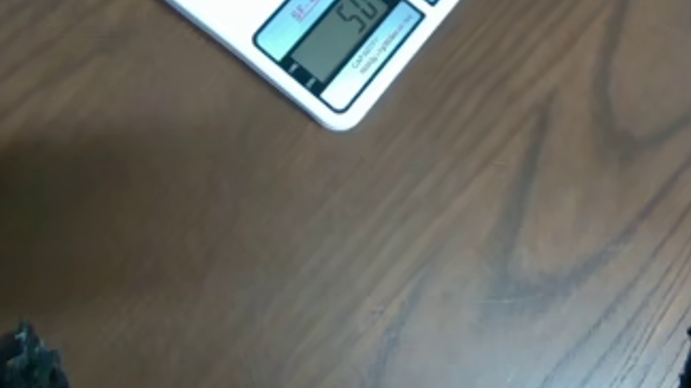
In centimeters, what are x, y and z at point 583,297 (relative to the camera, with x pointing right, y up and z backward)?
(11.3, -4.9, -32.9)

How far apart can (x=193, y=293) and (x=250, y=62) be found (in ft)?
0.351

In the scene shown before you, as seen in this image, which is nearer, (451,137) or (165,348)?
(165,348)

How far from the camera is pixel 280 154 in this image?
0.331 m

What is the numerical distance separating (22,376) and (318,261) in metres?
0.228

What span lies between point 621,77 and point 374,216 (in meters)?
0.151

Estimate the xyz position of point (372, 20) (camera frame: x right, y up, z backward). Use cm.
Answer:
(1.3, 8.4, -33.0)

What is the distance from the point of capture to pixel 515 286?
328 mm

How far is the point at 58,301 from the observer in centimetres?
31.1

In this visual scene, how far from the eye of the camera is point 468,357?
0.320m

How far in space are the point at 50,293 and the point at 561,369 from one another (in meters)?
0.232

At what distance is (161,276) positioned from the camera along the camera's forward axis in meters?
0.316

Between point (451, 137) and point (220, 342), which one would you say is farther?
point (451, 137)

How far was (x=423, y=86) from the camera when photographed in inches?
13.52

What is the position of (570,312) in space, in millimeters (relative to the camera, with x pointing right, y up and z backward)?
(106, -55, -328)

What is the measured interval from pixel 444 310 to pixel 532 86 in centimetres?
12.2

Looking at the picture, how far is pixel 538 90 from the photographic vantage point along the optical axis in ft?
1.141

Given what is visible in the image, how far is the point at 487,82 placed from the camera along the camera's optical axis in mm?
347

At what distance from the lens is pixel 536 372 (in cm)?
32.1

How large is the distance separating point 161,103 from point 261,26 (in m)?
0.061

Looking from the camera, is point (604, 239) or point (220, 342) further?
point (604, 239)
